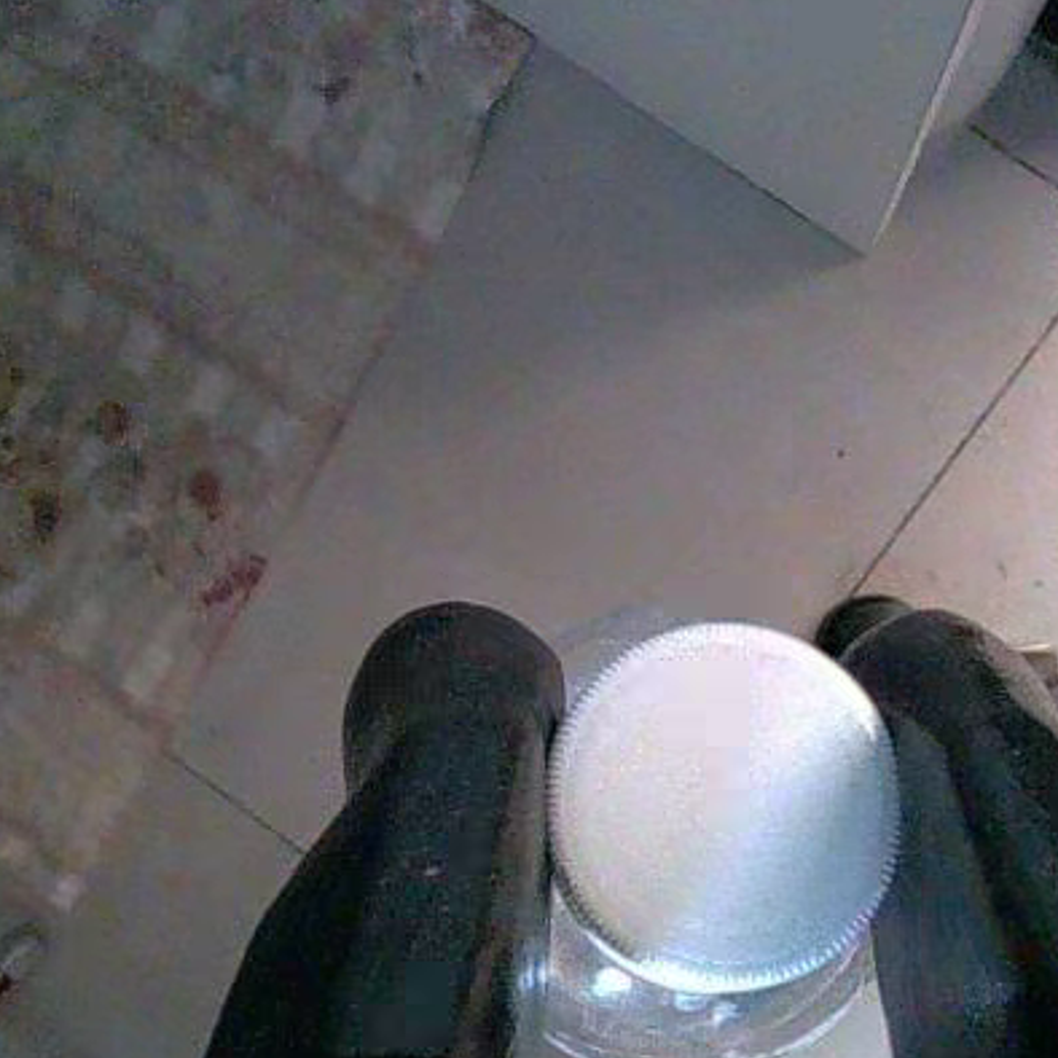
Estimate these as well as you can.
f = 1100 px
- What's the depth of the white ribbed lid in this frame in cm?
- It's roughly 8.3 cm from the lens.
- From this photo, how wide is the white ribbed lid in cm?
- About 2.6 cm across.
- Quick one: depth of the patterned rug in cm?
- 67.1 cm.
